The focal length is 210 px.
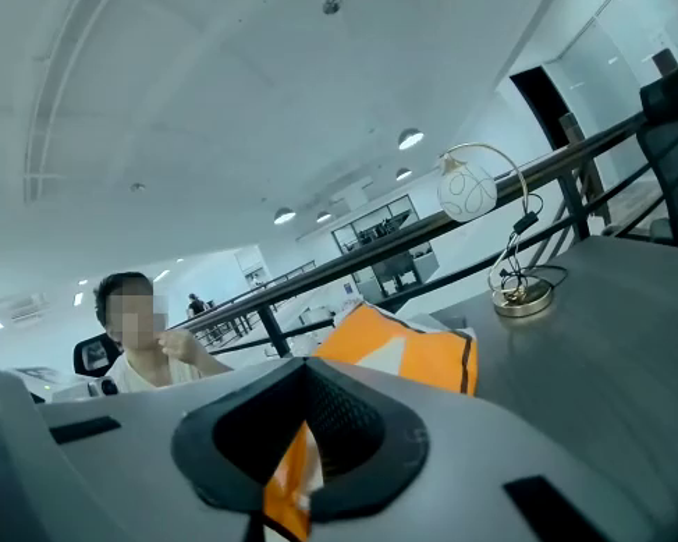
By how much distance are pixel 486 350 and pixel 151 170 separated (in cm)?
405.6

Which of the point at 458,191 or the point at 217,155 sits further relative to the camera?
the point at 217,155

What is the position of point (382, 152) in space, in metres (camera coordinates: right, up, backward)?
(1.216, 3.104, -5.124)

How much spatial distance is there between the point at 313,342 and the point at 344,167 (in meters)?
5.397

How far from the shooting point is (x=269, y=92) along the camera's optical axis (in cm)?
225.5

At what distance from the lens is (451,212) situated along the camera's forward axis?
43.8 centimetres

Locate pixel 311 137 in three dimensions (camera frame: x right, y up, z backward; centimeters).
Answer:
(-47.2, 255.0, -354.9)

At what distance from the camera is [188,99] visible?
1692 mm

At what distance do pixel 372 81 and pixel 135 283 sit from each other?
13.588 feet

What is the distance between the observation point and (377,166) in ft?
18.237

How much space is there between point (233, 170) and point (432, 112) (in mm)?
4283

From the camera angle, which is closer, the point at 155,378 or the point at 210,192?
the point at 155,378

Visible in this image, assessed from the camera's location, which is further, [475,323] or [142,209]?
[142,209]

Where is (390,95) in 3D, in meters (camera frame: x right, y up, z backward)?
(1.079, 3.247, -3.226)

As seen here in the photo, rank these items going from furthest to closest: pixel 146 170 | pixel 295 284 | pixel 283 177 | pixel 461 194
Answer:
pixel 283 177 > pixel 146 170 > pixel 295 284 > pixel 461 194

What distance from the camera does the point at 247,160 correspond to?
3.338m

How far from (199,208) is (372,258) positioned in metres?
4.493

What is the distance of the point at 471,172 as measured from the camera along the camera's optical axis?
1.247 ft

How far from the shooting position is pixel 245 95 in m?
2.112

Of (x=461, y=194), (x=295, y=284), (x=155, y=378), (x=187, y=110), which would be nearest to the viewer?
(x=461, y=194)

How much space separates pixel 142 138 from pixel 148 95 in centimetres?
66.1

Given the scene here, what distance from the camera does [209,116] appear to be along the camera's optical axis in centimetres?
209.8

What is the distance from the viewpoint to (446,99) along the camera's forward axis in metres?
3.094
